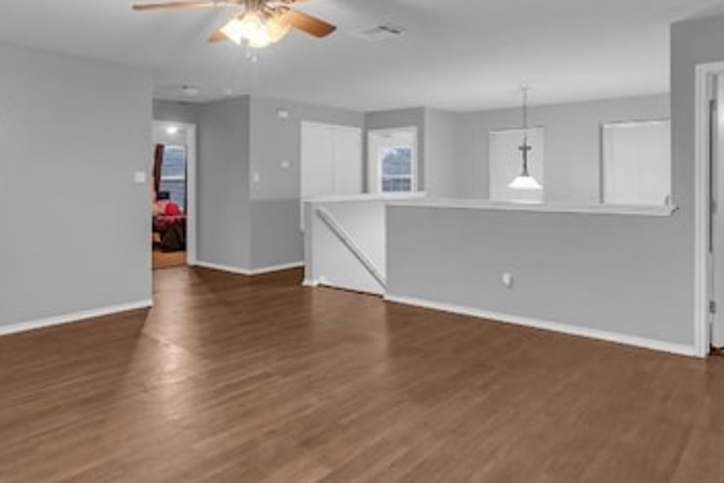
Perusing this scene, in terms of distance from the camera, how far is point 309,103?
26.7 feet

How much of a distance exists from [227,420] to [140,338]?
171 centimetres

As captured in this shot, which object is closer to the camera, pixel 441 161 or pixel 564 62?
pixel 564 62

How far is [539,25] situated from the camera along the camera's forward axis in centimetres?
444

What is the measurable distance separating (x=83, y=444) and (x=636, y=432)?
2.68 meters

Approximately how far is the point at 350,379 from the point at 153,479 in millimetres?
1544

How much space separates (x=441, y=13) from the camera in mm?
3949

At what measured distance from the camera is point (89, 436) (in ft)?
8.76

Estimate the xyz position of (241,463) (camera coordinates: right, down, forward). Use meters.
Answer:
(-0.55, 0.97, 2.54)

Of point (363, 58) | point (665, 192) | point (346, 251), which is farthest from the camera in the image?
point (665, 192)

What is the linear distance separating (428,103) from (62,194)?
5688mm

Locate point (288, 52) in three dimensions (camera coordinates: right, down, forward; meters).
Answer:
(-0.67, -1.72, 4.97)

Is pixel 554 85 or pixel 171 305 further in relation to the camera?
pixel 554 85

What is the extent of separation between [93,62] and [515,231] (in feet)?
13.2

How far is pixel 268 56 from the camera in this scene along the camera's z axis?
5096mm

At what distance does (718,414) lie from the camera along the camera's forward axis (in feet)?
11.5

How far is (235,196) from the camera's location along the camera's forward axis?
7.34 meters

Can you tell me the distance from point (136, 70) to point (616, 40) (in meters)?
4.20

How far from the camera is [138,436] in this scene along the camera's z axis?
271 centimetres

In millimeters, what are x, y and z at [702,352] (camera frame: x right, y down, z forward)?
(2288, 734, 4542)

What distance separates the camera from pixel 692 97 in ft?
14.5

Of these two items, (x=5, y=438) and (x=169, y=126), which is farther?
(x=169, y=126)

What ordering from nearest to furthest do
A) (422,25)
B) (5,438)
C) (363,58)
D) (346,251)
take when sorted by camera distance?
(5,438) → (422,25) → (363,58) → (346,251)
